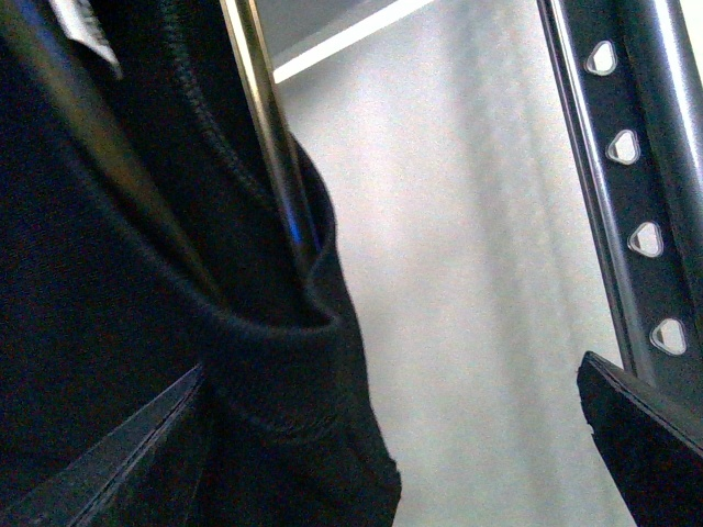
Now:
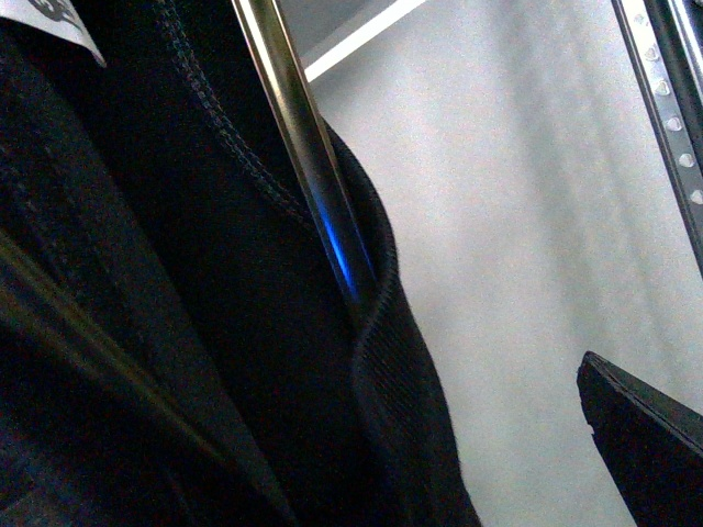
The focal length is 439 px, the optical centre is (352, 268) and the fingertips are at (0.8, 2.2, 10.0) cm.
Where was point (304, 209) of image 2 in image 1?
[269, 195]
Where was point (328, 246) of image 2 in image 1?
[285, 221]
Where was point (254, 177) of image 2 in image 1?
[230, 168]
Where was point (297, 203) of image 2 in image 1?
[263, 191]
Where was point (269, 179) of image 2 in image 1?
[242, 171]
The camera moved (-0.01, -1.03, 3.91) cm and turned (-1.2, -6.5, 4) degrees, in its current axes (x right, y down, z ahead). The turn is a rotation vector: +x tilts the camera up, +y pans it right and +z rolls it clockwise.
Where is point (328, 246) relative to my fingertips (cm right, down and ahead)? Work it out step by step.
Match in image 1: (285, 221)
Lens distortion: small
Corrected for the turn = (285, 221) rotated by (1.2, 6.5, -4) degrees = (332, 215)
Disparity in y = 215 - 246 = -31 px
Pixels from centre = 215 - 268 = -53 px
Depth = (focal length * move down - pixels from centre * move ahead) / disparity = (439 * (-1.03) - (-53) * 3.91) / (-31) = (-452.17 - (-207.23)) / (-31) = -244.94 / (-31) = 7.9 cm
Right of the camera = (x - centre x) * depth / focal length = (328 - 352) * 7.9 / 439 = -0.4 cm
Down from the camera = (y - centre y) * depth / focal length = (246 - 268) * 7.9 / 439 = -0.4 cm
From the fingertips = (right, down, depth) - fingertips = (-0.4, -0.4, 7.9) - (0.8, 2.2, 10.0) = (-1.2, -2.6, -2.1) cm
Would closing now pinch that exact spot? no
